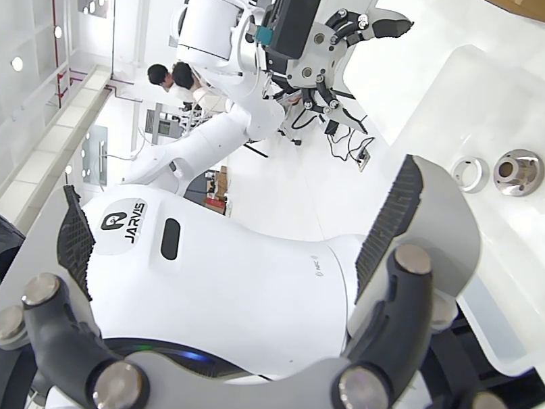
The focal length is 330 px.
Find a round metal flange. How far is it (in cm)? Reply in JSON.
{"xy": [517, 172], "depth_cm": 34.6}
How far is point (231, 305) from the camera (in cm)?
41.1
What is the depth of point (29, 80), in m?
4.867
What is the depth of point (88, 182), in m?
5.717
